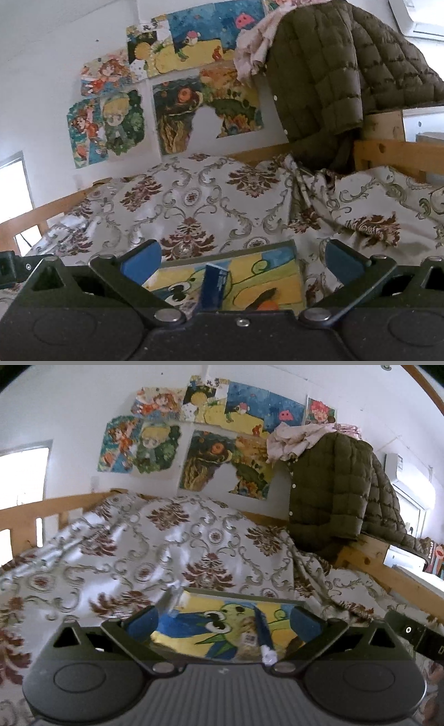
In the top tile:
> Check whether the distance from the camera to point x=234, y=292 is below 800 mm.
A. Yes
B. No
A. Yes
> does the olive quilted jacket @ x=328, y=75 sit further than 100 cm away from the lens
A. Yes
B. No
B. No
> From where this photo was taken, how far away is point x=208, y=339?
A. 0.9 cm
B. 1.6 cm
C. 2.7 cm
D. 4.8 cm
D. 4.8 cm
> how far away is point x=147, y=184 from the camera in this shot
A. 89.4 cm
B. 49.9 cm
A. 89.4 cm
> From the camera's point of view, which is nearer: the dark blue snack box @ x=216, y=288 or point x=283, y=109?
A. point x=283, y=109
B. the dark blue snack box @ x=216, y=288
B. the dark blue snack box @ x=216, y=288
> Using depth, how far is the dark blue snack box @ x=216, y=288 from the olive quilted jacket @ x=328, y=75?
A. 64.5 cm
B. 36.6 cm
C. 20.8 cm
A. 64.5 cm
